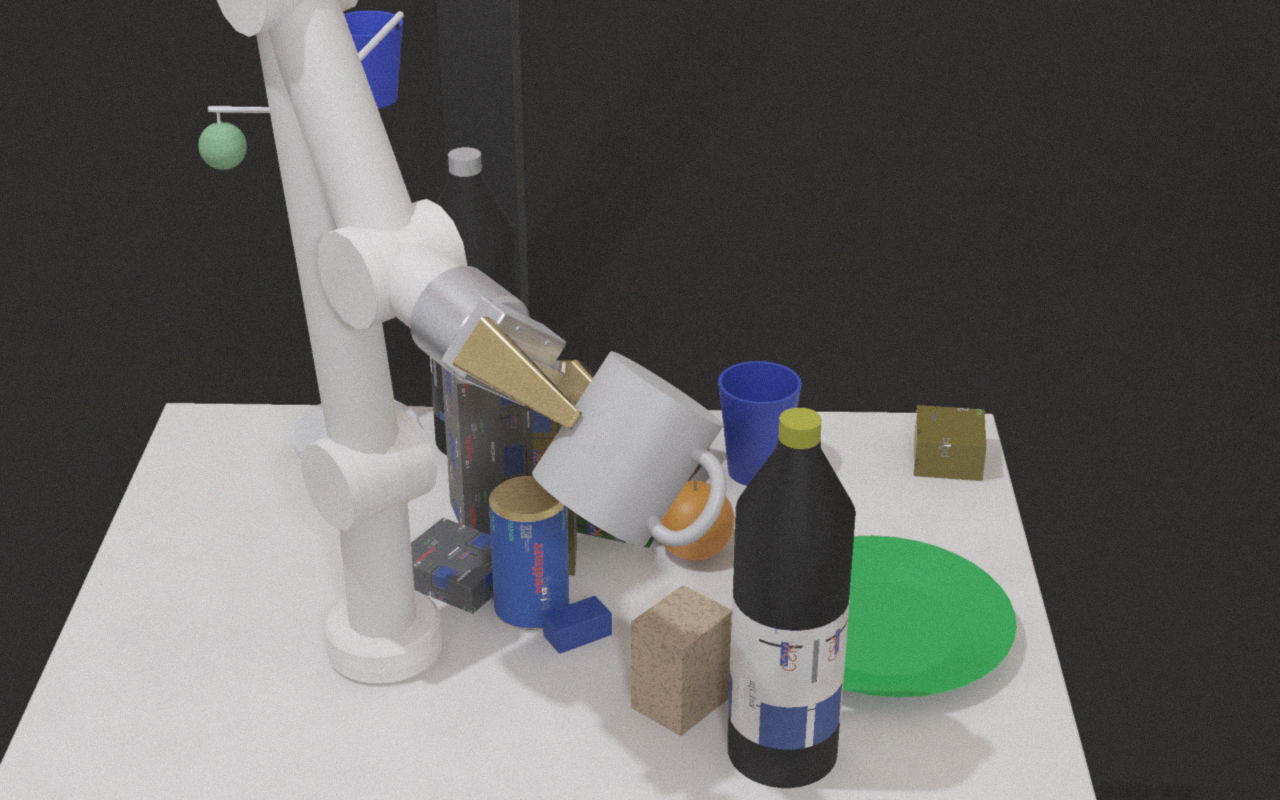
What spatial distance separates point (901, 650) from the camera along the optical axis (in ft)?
5.194

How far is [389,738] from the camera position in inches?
58.77

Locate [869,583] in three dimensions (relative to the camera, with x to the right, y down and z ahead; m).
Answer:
(0.206, 0.164, 1.664)

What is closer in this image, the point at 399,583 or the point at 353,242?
the point at 353,242

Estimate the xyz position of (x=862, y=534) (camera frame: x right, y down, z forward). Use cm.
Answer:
(20.8, 12.6, 173.5)

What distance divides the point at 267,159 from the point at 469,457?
257.7 centimetres

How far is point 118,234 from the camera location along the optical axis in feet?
12.398

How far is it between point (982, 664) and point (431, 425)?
0.640 meters

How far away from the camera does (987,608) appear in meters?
1.616

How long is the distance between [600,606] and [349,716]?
23.4cm

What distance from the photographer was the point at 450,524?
5.574ft

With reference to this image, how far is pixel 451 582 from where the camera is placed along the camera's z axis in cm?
162.7

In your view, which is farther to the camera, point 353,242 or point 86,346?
point 86,346

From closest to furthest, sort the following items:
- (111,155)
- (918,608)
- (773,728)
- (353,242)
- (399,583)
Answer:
1. (353,242)
2. (773,728)
3. (399,583)
4. (918,608)
5. (111,155)

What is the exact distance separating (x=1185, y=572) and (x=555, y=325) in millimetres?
1244

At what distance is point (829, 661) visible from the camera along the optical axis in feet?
4.567

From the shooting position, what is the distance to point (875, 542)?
169.2cm
